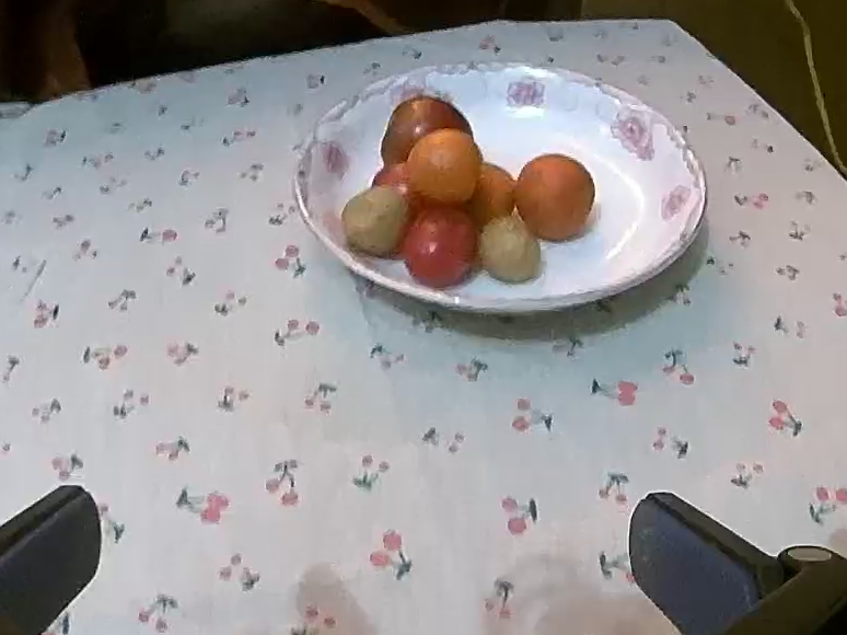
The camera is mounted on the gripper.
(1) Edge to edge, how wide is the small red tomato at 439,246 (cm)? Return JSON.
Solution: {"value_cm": 2.9}
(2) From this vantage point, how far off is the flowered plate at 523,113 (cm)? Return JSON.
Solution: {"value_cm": 40.7}
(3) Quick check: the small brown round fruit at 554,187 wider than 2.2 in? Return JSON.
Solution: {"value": false}
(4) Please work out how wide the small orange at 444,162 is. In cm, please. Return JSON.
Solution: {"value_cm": 2.9}
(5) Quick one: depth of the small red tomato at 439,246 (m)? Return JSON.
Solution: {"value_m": 0.317}
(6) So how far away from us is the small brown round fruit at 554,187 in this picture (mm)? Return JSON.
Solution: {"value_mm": 329}
